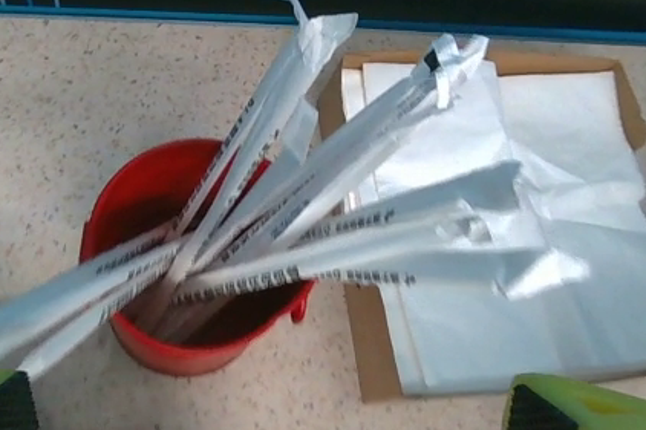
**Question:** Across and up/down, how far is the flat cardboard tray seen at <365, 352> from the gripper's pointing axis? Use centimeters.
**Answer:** right 5.7 centimetres; down 16.8 centimetres

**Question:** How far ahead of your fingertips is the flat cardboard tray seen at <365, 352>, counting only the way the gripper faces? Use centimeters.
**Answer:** 19.4 centimetres

